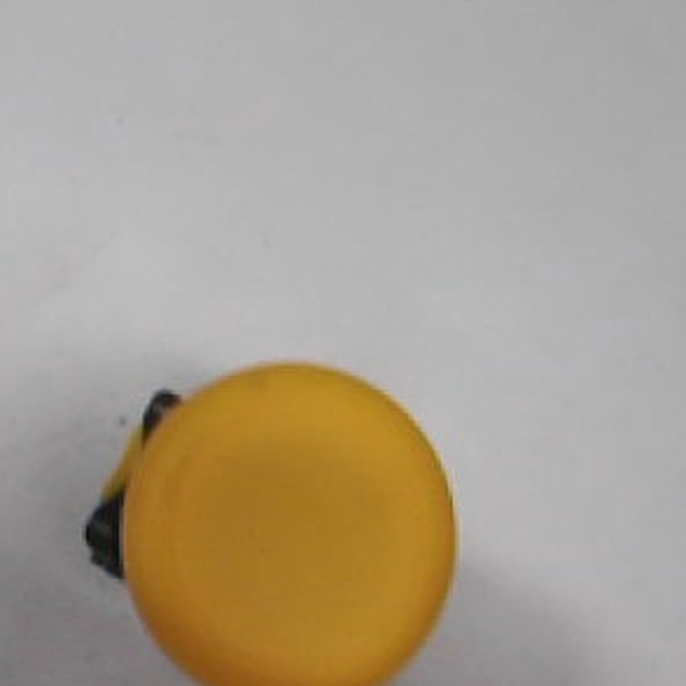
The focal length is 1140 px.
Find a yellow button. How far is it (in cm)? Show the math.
Location: (295, 535)
Endpoints: (203, 684), (363, 380)
Apparent size = √((363 − 203)² + (684 − 380)²) = 344 px
Real size ≈ 3.9 cm
Distance from the camera = focal length × real size / apparent size = 1140 × 3.9 / 344 = 12.9 cm
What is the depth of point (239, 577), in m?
0.126
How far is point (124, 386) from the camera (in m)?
0.200
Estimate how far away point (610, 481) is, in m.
0.217
